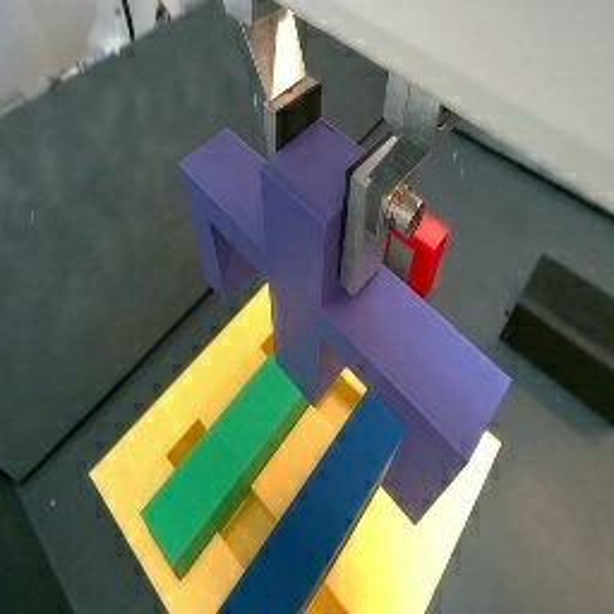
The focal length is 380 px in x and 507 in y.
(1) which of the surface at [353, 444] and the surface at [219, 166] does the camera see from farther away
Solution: the surface at [353, 444]
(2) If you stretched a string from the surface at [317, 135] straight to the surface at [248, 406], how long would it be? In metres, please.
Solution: 0.188 meters
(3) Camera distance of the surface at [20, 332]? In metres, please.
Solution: 0.336 meters
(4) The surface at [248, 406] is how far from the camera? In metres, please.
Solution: 0.288 meters
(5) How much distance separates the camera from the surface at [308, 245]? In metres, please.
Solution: 0.131 meters
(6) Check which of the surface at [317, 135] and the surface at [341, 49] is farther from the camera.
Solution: the surface at [341, 49]
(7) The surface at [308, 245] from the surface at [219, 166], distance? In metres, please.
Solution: 0.078 meters
